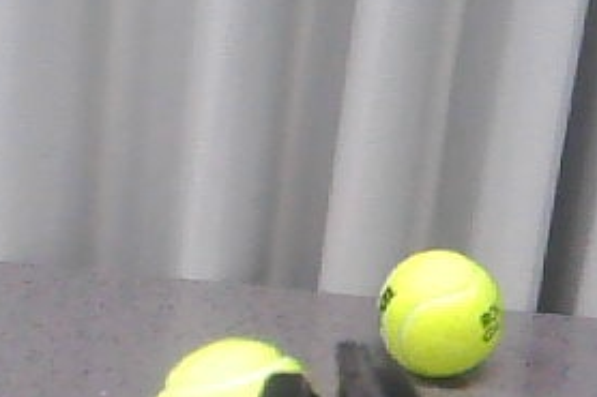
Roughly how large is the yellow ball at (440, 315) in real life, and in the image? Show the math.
Physical size ≈ 6.8 cm
Endpoints: (440, 250), (440, 376)
Apparent size = 376 − 250 = 126 px
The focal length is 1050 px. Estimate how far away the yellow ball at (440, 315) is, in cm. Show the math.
Depth = focal length × physical size ÷ apparent size = 1050 × 6.8 ÷ 126 = 56.7 cm
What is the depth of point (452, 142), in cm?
70.9
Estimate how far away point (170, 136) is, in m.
0.688
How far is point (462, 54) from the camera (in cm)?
69.3
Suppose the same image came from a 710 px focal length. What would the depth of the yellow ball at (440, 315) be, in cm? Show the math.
Depth = focal length × physical size ÷ apparent size = 710 × 6.8 ÷ 126 = 38.3 cm
